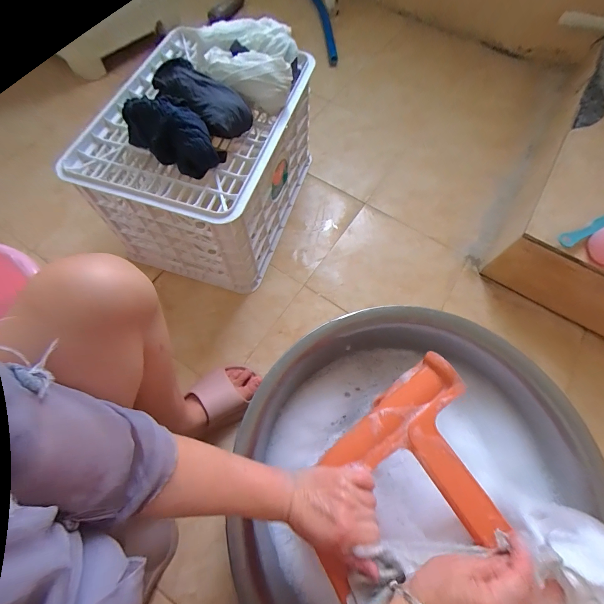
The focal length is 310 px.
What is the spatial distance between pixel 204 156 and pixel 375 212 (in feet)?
1.597

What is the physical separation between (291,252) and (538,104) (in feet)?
3.426

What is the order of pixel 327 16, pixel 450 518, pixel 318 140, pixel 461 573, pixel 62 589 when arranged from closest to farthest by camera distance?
1. pixel 62 589
2. pixel 461 573
3. pixel 450 518
4. pixel 318 140
5. pixel 327 16

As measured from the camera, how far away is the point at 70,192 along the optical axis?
78.1 centimetres

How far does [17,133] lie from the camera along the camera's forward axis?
2.613 ft

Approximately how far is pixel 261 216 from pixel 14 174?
707mm

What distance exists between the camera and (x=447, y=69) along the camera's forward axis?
1.134 m

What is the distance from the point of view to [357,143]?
0.963 metres

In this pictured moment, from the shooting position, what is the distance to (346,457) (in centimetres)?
38.1

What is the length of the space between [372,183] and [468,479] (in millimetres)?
754

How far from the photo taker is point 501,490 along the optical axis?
0.516 metres

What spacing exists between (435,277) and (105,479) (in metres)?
0.726

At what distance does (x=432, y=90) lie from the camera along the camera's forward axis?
43.52 inches

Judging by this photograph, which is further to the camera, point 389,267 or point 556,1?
point 556,1

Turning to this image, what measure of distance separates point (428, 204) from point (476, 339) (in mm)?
434

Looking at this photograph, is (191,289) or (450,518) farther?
(191,289)

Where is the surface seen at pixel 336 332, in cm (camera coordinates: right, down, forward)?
(6.0, 5.4, 53.9)

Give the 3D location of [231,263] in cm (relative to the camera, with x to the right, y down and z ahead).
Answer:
(-14.3, -7.8, 62.3)

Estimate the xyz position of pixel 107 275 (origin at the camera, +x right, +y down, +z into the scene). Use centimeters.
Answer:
(-17.1, -2.4, 27.1)

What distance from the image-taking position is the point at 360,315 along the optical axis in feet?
1.771

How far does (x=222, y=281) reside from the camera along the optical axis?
72.2cm

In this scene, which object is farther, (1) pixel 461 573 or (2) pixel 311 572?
(2) pixel 311 572

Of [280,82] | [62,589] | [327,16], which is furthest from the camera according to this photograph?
[327,16]
